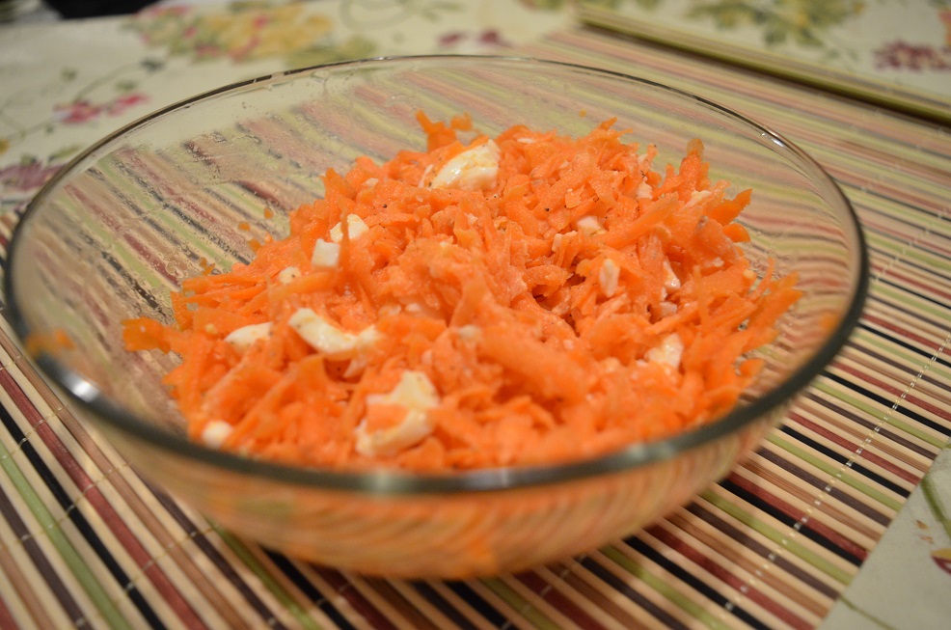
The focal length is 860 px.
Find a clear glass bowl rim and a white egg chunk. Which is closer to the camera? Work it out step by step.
Clear glass bowl rim: pixel (454, 477), depth ≈ 16.0 cm
White egg chunk: pixel (331, 335), depth ≈ 21.8 cm
Compare the depths: 16.0 < 21.8
Closer to the camera: clear glass bowl rim
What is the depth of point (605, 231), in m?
0.255
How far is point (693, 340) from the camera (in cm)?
22.6
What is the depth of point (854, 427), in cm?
25.1
